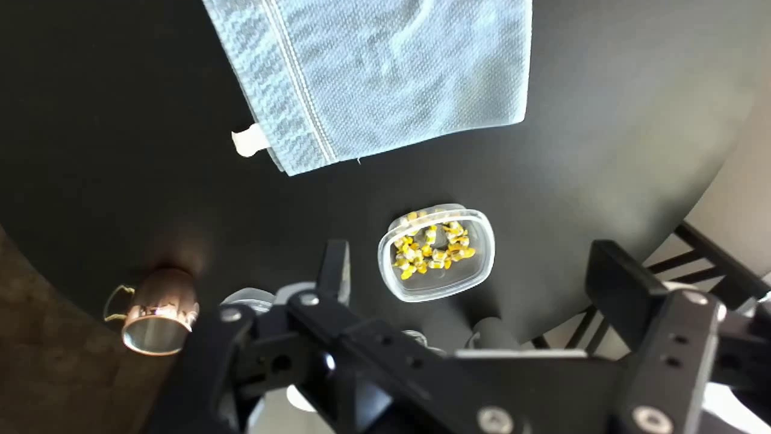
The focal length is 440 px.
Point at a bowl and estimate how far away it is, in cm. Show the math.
Position in the image: (438, 261)
Opposite edges: (379, 266), (493, 238)
Apparent span = √((493 − 379)² + (266 − 238)²) = 117 px
True span ≈ 18.9 cm
Depth = focal length × true span ÷ apparent span = 440 × 18.9 ÷ 117 = 71.1 cm
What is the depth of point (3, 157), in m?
0.526
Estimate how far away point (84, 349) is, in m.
2.076
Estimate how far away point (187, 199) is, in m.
0.602
